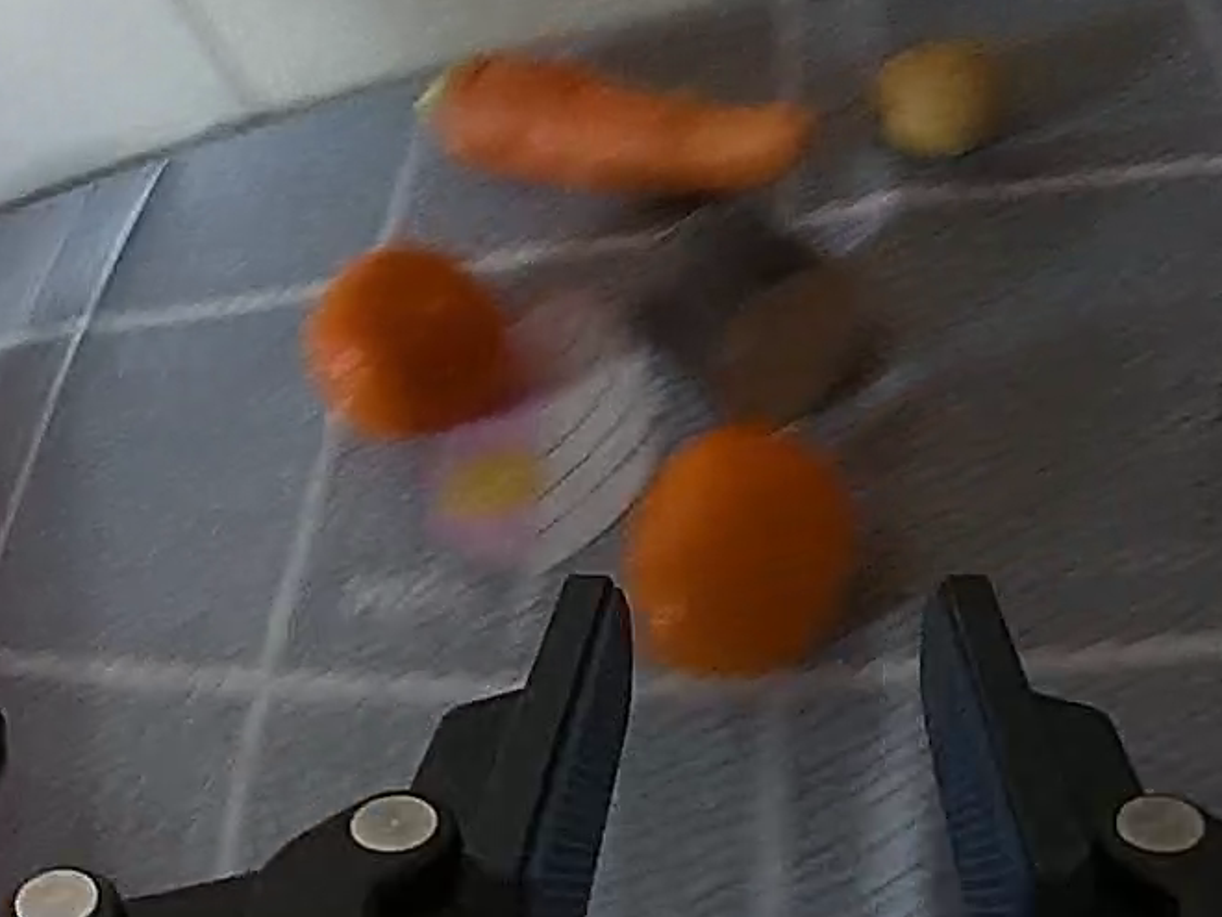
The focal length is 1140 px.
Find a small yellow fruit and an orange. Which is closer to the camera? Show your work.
Small yellow fruit: pixel (937, 102), depth: about 23.9 cm
Orange: pixel (741, 545), depth: about 17.0 cm
Depths: 17.0 < 23.9
Answer: orange
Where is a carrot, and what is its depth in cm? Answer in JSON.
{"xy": [524, 119], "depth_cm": 26.2}
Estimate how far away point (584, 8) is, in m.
0.322
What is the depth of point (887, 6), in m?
0.293
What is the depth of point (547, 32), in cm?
32.7
